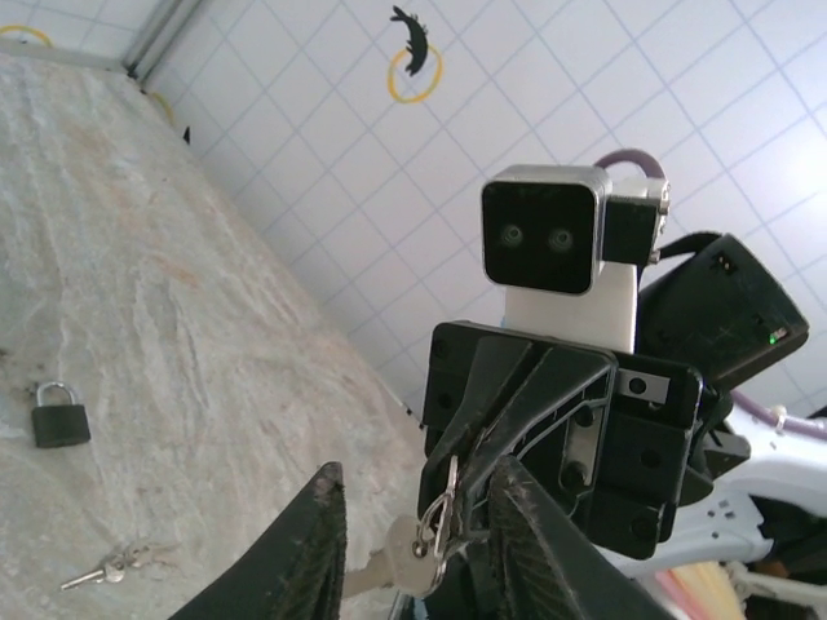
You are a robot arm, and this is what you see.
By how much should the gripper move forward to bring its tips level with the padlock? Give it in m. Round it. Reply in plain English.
Estimated 0.21 m.
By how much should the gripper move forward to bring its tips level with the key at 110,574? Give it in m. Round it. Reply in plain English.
Estimated 0.15 m.
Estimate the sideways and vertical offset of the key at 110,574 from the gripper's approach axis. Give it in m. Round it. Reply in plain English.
Move the gripper 0.20 m to the left and 0.23 m down.
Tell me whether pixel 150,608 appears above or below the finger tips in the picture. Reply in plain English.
In the picture, pixel 150,608 is below the finger tips.
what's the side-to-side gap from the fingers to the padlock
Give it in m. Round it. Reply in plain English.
0.25 m to the left, roughly.
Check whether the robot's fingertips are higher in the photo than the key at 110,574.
Yes.
